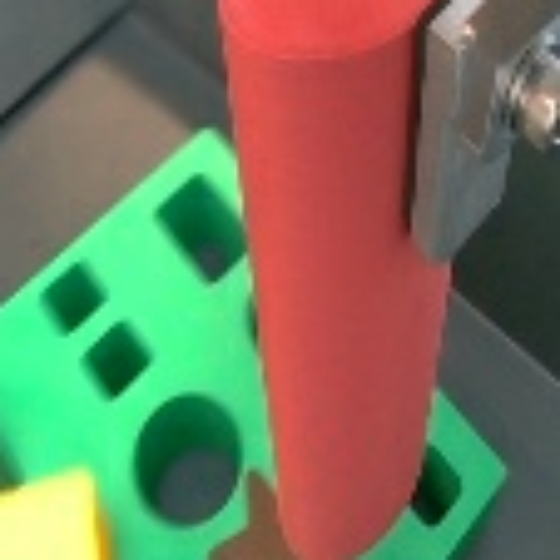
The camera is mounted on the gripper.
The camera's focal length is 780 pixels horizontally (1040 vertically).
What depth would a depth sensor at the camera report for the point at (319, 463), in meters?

0.188 m

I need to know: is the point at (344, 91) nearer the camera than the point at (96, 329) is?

Yes

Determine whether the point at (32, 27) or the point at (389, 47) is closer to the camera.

The point at (389, 47)

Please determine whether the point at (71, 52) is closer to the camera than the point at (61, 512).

No

